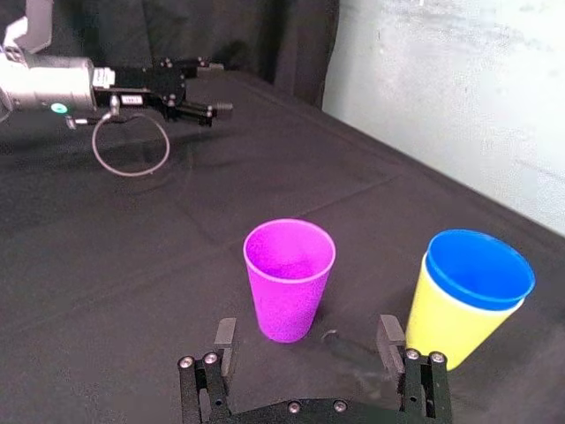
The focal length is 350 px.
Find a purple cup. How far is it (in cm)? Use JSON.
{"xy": [288, 290], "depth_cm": 22.2}
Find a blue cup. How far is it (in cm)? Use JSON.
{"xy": [478, 268], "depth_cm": 25.0}
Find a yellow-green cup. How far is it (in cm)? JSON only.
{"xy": [444, 327], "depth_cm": 22.6}
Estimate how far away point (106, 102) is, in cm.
38.0
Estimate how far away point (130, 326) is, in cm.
28.1
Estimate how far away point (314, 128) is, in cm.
61.3
